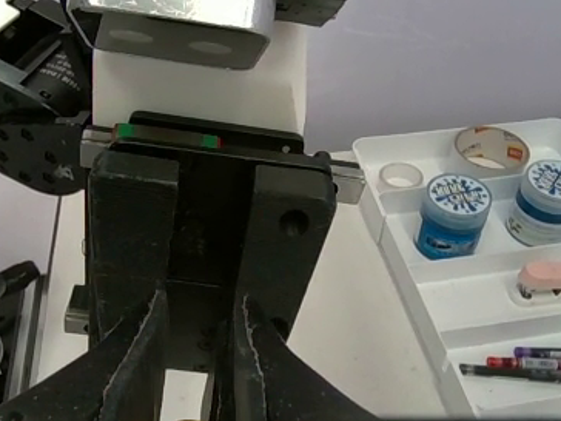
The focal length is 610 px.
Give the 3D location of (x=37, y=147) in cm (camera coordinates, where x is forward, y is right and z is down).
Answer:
(24.9, -10.3, -2.7)

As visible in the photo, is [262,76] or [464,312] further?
[464,312]

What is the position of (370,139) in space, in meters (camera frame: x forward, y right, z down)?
(0.720, 0.104, -0.082)

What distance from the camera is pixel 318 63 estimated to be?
2.451 feet

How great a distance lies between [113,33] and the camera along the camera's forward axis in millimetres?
123

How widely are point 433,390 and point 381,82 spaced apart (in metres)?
0.407

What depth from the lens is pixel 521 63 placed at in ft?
2.597

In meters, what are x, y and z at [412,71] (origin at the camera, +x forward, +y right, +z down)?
(0.775, 0.162, -0.171)

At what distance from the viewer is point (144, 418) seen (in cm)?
9.2

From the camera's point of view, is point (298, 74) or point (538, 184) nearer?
point (298, 74)

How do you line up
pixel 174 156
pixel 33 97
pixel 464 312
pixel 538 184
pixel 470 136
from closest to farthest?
pixel 174 156 < pixel 33 97 < pixel 464 312 < pixel 538 184 < pixel 470 136

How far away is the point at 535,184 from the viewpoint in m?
0.617

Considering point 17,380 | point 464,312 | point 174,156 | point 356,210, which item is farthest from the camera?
point 356,210

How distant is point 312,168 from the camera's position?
153mm

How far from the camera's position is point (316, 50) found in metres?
0.733

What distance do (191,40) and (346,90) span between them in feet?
2.214

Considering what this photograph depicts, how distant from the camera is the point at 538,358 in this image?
0.532 metres

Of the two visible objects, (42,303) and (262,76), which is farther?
(42,303)

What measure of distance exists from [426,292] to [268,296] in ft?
1.483

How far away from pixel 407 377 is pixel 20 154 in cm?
38.9

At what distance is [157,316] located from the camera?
0.408 feet

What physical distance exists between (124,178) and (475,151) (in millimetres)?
620

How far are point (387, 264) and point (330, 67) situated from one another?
0.884 ft
